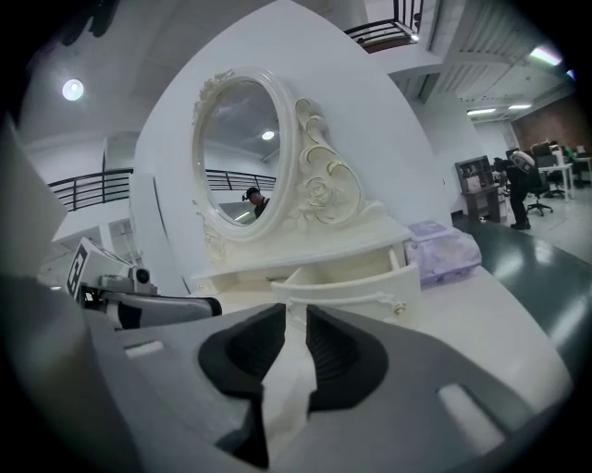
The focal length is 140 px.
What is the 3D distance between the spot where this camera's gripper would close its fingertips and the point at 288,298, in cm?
6.5

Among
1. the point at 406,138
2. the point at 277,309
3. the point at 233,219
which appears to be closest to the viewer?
the point at 277,309

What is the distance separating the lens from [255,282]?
1.475ft

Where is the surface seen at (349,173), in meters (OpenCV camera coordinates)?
(0.107, -0.131, 0.262)

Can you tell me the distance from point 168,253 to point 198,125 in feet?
3.550

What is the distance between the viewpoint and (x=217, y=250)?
55.4 centimetres

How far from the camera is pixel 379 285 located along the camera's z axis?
10.8cm

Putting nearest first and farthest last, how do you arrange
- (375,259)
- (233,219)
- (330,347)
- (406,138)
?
1. (330,347)
2. (375,259)
3. (406,138)
4. (233,219)

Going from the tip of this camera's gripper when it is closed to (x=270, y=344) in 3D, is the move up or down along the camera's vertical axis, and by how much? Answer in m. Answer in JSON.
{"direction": "down", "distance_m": 0.029}

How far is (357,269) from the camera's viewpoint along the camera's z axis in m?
0.201

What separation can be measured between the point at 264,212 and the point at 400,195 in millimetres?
341

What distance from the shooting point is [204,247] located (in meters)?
0.655

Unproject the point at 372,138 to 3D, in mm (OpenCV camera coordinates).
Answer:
(166, -219, 248)

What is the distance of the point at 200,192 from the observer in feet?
1.714

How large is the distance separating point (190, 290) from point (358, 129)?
1562mm

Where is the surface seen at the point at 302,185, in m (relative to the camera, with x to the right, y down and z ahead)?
(0.011, -0.123, 0.319)

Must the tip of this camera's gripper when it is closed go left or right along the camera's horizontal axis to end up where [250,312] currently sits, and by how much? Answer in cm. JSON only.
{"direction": "left", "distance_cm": 2.6}

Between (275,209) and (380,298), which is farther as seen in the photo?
(275,209)

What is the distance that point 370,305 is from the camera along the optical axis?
114 mm

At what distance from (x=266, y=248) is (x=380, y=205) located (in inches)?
13.12

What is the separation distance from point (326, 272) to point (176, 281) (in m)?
1.370

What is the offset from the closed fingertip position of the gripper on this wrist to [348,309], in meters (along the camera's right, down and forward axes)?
(0.058, 0.019, 0.018)

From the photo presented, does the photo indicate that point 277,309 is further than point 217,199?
No

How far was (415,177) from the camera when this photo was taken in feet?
0.765

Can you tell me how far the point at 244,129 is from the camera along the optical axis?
40.5cm

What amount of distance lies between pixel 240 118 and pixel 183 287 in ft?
4.406

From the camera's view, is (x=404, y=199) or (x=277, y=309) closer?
(x=277, y=309)
